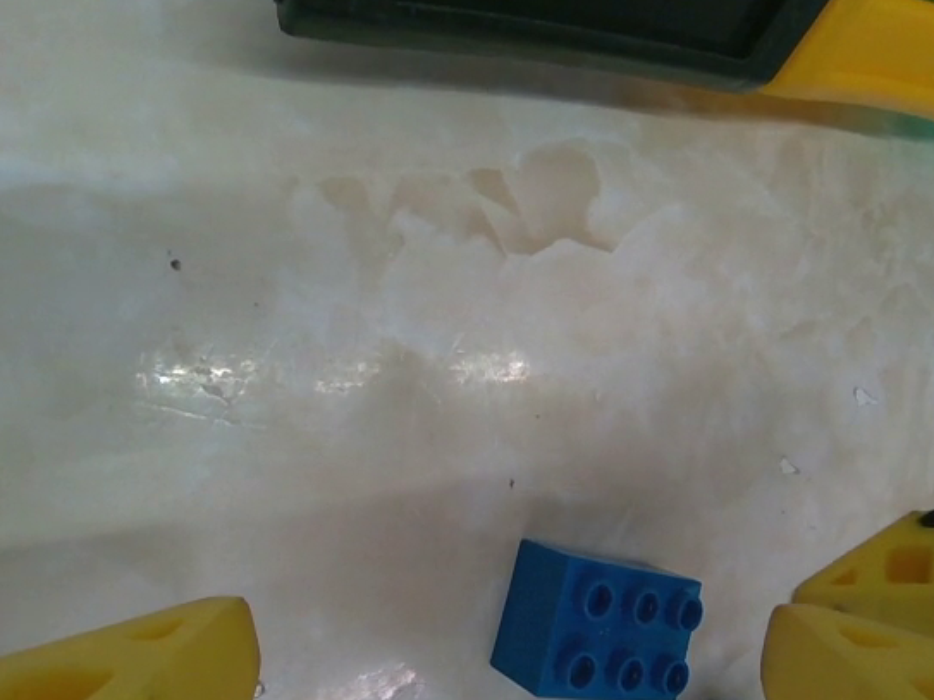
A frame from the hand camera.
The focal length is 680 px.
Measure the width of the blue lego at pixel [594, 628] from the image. 3 centimetres wide.
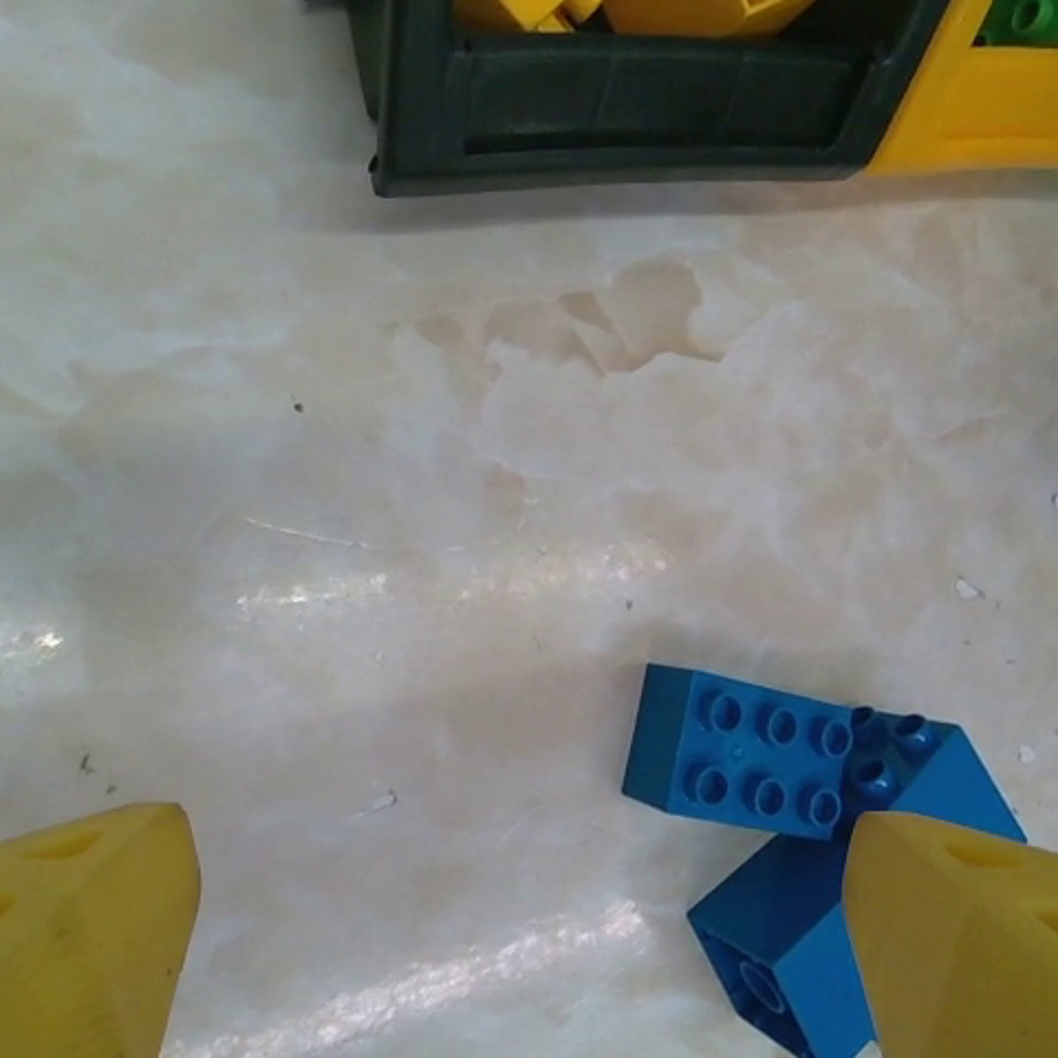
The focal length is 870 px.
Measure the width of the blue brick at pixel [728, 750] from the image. 3 centimetres wide.
